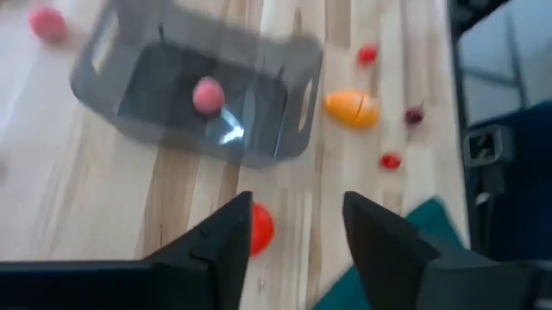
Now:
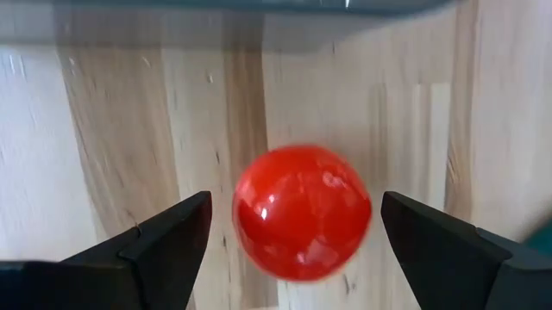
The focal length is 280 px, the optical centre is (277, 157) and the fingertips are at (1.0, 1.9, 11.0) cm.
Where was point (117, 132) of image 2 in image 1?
[170, 186]
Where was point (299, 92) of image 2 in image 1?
[252, 184]
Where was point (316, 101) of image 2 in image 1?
[258, 189]
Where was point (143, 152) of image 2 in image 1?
[178, 197]
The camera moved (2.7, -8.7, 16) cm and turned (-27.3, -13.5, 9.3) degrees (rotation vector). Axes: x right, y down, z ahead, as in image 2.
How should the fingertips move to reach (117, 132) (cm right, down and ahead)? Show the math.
Same point in image 1: (170, 186)
Lens distortion: small
Without the rotation = (170, 186) rotated by (27.3, 13.5, -9.3) degrees = (233, 62)
Parallax in x = 233 - 117 = 116 px
Pixels from centre = 233 - 277 = -44 px
Depth = (focal length * move right - pixels from centre * move ahead) / parallax = (280 * 2.7 - (-44) * 16) / 116 = (756 - (-704)) / 116 = 1460 / 116 = 12.6 cm
Right of the camera = (x - centre x) * depth / focal length = (117 - 277) * 12.6 / 280 = -7.2 cm
Down from the camera = (y - centre y) * depth / focal length = (132 - 157) * 12.6 / 280 = -1.1 cm
Offset = (right, down, depth) - fingertips = (-7.2, -1.1, 12.6) - (1.0, 1.9, 11.0) = (-8.2, -3.0, 1.6) cm
Would closing now pinch that exact spot? no
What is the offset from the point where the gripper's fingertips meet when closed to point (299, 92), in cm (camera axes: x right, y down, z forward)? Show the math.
Same point in image 1: (252, 184)
Lens distortion: small
Without the rotation = (252, 184) rotated by (27.3, 13.5, -9.3) degrees = (313, 43)
Parallax in y = 43 - 92 = -49 px
Pixels from centre = 43 - 157 = -114 px
Depth = (focal length * move down - pixels from centre * move ahead) / parallax = (280 * (-8.7) - (-114) * 16) / (-49) = (-2436 - (-1824)) / (-49) = -612 / (-49) = 12.5 cm
Right of the camera = (x - centre x) * depth / focal length = (299 - 277) * 12.5 / 280 = 1.0 cm
Down from the camera = (y - centre y) * depth / focal length = (92 - 157) * 12.5 / 280 = -2.9 cm
Offset = (right, down, depth) - fingertips = (1.0, -2.9, 12.5) - (1.0, 1.9, 11.0) = (0.0, -4.8, 1.5) cm
Would closing now pinch that exact spot? no
